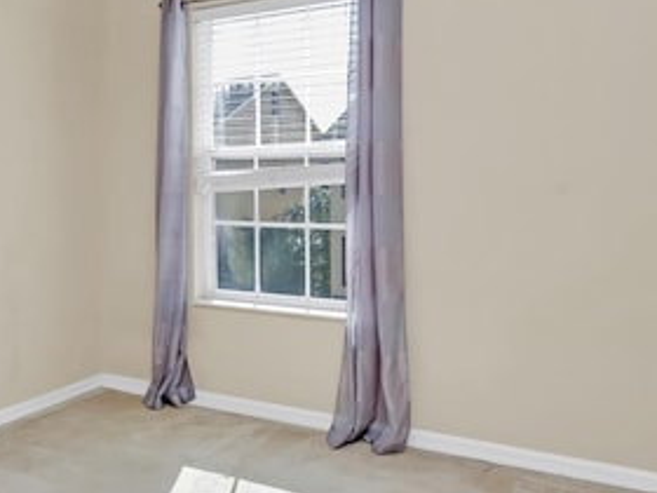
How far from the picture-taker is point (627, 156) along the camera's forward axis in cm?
282

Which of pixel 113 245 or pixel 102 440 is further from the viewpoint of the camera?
pixel 113 245

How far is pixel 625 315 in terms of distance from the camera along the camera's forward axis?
2882mm

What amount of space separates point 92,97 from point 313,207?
1.43 metres

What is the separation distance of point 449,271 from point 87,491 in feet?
5.49

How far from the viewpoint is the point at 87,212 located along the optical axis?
3901 mm

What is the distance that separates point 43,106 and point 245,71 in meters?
1.06

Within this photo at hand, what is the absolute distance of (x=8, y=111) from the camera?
131 inches

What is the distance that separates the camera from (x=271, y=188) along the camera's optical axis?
3605 millimetres

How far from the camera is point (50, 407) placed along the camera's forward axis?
366 centimetres

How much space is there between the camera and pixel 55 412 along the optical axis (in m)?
3.59

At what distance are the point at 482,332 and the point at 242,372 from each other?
122 centimetres

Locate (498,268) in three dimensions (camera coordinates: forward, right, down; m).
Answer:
(3.06, 0.68, 0.08)

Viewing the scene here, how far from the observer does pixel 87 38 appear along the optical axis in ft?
12.4

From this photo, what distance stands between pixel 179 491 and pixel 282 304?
1152mm

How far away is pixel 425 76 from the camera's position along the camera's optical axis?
311 cm

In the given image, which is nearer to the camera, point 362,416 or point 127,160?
point 362,416

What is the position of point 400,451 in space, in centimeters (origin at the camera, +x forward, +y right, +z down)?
(318, 28, 84)

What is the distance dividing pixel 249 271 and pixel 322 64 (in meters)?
1.13

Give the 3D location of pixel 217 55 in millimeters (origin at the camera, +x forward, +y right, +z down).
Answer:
(3641, -586, -1001)

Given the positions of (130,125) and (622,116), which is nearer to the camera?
(622,116)
